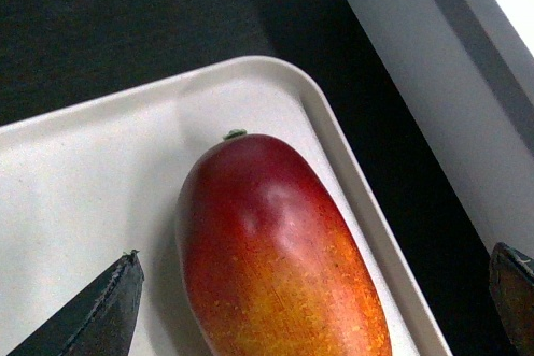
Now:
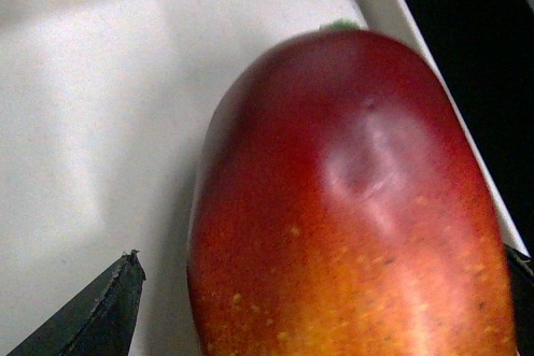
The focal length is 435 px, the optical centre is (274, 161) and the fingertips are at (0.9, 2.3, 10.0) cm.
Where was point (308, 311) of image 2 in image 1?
[252, 295]
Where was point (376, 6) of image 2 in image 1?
[314, 109]
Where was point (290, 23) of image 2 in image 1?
[258, 120]
